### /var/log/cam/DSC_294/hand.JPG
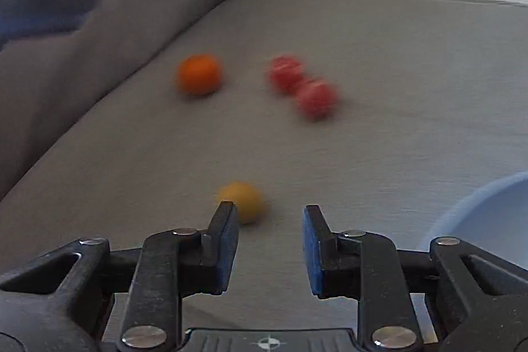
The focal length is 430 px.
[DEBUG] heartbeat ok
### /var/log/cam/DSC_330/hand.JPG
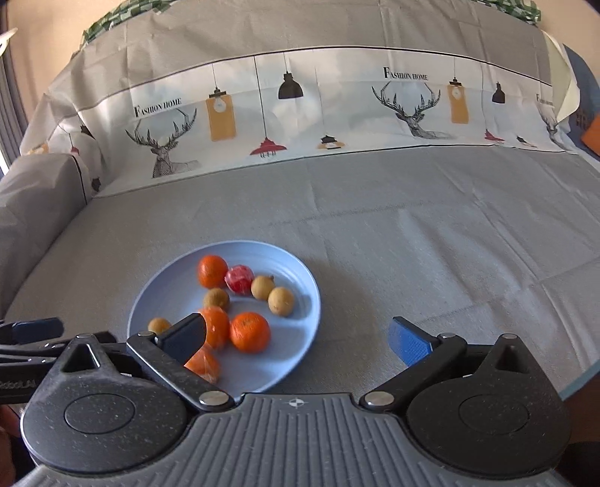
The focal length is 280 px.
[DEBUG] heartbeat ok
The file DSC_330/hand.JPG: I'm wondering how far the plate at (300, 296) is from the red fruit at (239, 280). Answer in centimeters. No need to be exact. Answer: 7 centimetres
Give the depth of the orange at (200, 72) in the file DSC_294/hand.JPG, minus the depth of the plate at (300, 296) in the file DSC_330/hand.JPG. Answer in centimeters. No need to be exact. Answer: 9 centimetres
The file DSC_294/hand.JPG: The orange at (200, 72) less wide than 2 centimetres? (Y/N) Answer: N
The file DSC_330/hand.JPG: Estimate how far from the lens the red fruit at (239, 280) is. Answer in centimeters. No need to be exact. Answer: 29 centimetres
